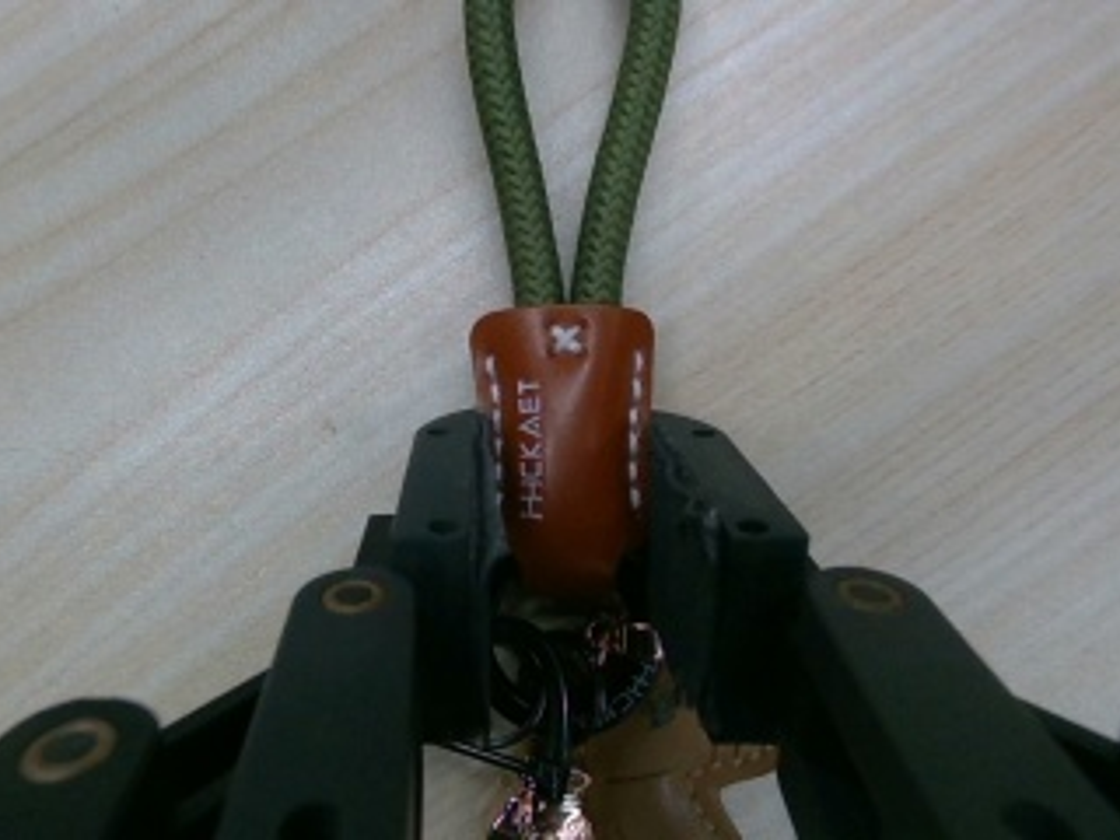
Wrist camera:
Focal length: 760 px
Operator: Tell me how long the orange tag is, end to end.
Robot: 3.3 cm.
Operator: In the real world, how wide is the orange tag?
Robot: Maybe 1.8 cm.
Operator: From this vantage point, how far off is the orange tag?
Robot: The orange tag sits about 8.7 cm away.
